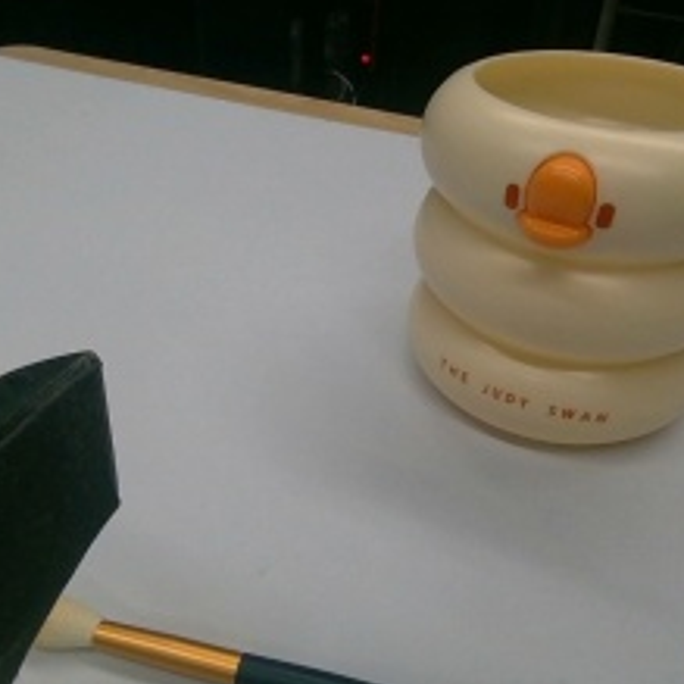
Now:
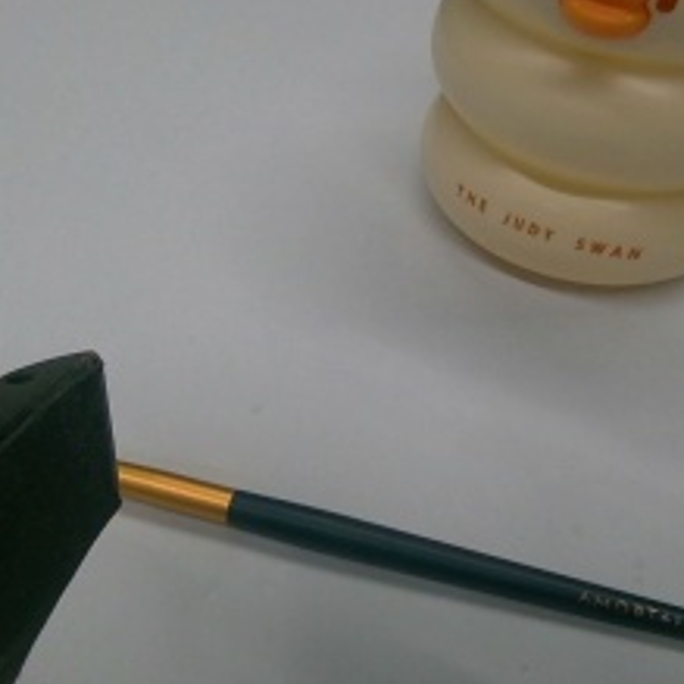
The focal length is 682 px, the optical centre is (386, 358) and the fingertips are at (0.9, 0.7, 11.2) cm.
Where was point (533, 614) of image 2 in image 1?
out of view
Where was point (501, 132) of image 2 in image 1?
[476, 317]
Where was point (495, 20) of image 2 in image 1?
[465, 225]
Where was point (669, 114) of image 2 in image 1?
[620, 302]
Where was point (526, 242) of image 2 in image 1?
[504, 408]
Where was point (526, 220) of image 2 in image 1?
[503, 390]
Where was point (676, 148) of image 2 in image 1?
[628, 329]
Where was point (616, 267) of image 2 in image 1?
[587, 428]
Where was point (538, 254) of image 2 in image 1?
[516, 419]
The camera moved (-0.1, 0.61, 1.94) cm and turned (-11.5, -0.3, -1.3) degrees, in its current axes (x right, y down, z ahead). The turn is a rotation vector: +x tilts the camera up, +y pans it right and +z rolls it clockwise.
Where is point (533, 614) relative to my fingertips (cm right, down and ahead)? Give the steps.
In image 1: out of view, so can't triangulate
Estimated depth: about 13.4 cm
Right of the camera = (x - centre x) * depth / focal length = (533 - 386) * 13.4 / 682 = 2.9 cm
Down from the camera = (y - centre y) * depth / focal length = (614 - 358) * 13.4 / 682 = 5.0 cm
Offset = (right, down, depth) - fingertips = (2.9, 5.0, 13.4) - (0.9, 0.7, 11.2) = (2.0, 4.3, 2.2) cm
Would the fingertips close on that exact spot? no
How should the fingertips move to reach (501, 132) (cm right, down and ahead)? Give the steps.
In image 1: (476, 317)
Lens distortion: small
With the camera's turn undone = (476, 317) rotated by (11.5, 0.3, 1.3) degrees = (485, 178)
Shift in y = 178 - 132 = 46 px
Pixels from centre = 178 - 358 = -180 px
Depth = (focal length * move down - pixels from centre * move ahead) / shift = (682 * 0.61 - (-180) * 1.94) / 46 = (416.02 - (-349.2)) / 46 = 765.22 / 46 = 16.6 cm
Right of the camera = (x - centre x) * depth / focal length = (501 - 386) * 16.6 / 682 = 2.8 cm
Down from the camera = (y - centre y) * depth / focal length = (132 - 358) * 16.6 / 682 = -5.5 cm
Offset = (right, down, depth) - fingertips = (2.8, -5.5, 16.6) - (0.9, 0.7, 11.2) = (1.9, -6.2, 5.4) cm
Would the fingertips close on that exact spot? no
